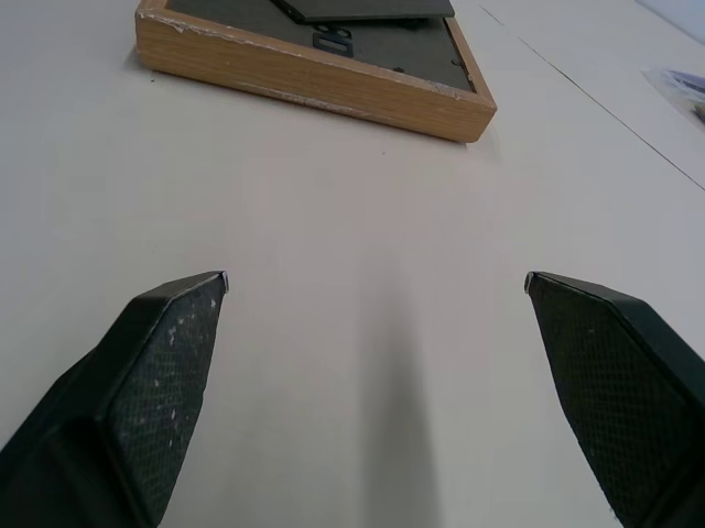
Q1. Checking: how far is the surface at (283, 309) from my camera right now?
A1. Approximately 131 millimetres.

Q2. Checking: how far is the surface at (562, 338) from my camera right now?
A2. Approximately 86 millimetres.

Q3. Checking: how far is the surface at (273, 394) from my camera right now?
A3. Approximately 114 millimetres.

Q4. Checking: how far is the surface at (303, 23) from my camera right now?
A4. Approximately 206 millimetres.

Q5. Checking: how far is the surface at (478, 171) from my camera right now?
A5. Approximately 217 millimetres.

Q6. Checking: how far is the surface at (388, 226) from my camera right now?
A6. Approximately 169 millimetres.

